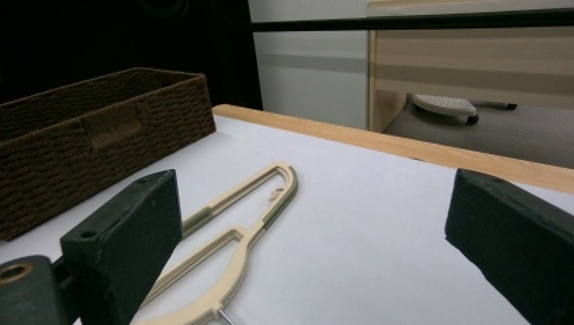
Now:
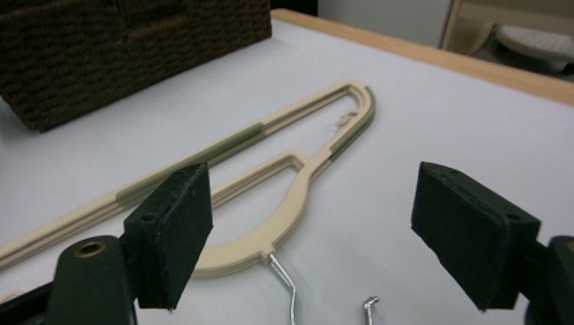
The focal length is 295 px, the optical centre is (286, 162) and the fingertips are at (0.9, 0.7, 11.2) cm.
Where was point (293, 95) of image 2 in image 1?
[234, 179]
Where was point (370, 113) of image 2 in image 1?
[293, 187]
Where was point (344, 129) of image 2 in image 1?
[274, 202]
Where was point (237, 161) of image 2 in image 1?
[190, 241]
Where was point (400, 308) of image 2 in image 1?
out of view
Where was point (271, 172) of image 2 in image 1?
[218, 246]
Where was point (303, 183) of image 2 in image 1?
[244, 249]
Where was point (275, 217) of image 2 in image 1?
[222, 280]
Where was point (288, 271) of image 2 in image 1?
[234, 322]
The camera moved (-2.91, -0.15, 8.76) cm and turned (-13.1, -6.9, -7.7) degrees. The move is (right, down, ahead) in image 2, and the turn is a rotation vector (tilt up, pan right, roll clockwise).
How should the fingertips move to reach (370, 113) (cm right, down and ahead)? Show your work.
In image 1: (293, 187)
Lens distortion: small
Without the rotation = (293, 187) rotated by (13.1, 6.9, 7.7) degrees = (330, 122)
Parallax in x = 330 - 370 = -40 px
Pixels from centre = 330 - 286 = 44 px
Depth = (focal length × move right - pixels from centre × move ahead) / parallax = (295 × (-2.91) - 44 × 8.76) / (-40) = (-858.45 - 385.44) / (-40) = -1243.89 / (-40) = 31.1 cm
Right of the camera = (x - centre x) × depth / focal length = (370 - 286) × 31.1 / 295 = 8.9 cm
Down from the camera = (y - centre y) × depth / focal length = (113 - 162) × 31.1 / 295 = -5.2 cm
From the fingertips = (right, down, depth) - fingertips = (8.9, -5.2, 31.1) - (0.9, 0.7, 11.2) = (8.0, -5.9, 19.9) cm
Would the fingertips close on that exact spot? no
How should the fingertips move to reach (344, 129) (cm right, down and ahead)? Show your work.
In image 1: (274, 202)
Lens distortion: small
Without the rotation = (274, 202) rotated by (13.1, 6.9, 7.7) degrees = (309, 135)
Parallax in x = 309 - 344 = -35 px
Pixels from centre = 309 - 286 = 23 px
Depth = (focal length × move right - pixels from centre × move ahead) / parallax = (295 × (-2.91) - 23 × 8.76) / (-35) = (-858.45 - 201.48) / (-35) = -1059.93 / (-35) = 30.3 cm
Right of the camera = (x - centre x) × depth / focal length = (344 - 286) × 30.3 / 295 = 6.0 cm
Down from the camera = (y - centre y) × depth / focal length = (129 - 162) × 30.3 / 295 = -3.4 cm
From the fingertips = (right, down, depth) - fingertips = (6.0, -3.4, 30.3) - (0.9, 0.7, 11.2) = (5.1, -4.1, 19.1) cm
Would the fingertips close on that exact spot? no
